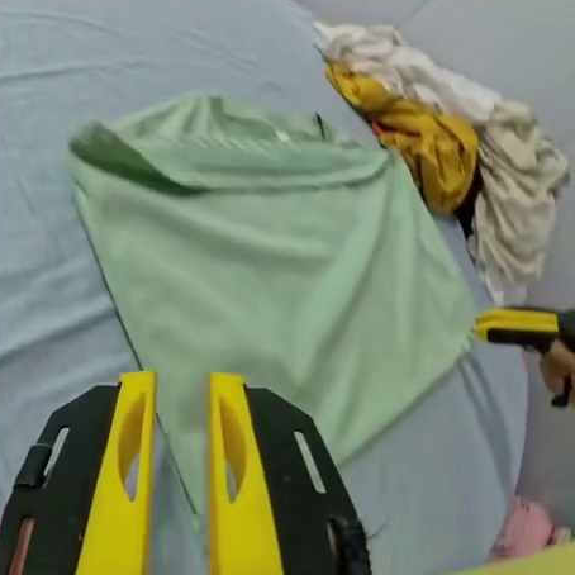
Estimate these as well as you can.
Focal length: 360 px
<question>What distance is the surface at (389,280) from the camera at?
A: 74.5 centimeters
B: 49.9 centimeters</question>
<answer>B</answer>
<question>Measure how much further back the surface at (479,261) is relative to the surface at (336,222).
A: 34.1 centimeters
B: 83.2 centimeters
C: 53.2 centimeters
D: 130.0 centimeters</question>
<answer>A</answer>
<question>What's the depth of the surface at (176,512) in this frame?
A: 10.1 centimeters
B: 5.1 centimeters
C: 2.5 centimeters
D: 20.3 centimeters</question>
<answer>D</answer>
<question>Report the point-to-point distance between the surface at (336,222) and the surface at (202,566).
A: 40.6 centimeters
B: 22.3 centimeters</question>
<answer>A</answer>
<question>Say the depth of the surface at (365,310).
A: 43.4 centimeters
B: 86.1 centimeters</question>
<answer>A</answer>
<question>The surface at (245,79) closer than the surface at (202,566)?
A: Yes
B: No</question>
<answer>B</answer>
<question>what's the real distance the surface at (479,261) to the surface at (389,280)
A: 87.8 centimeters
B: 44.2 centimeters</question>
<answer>B</answer>
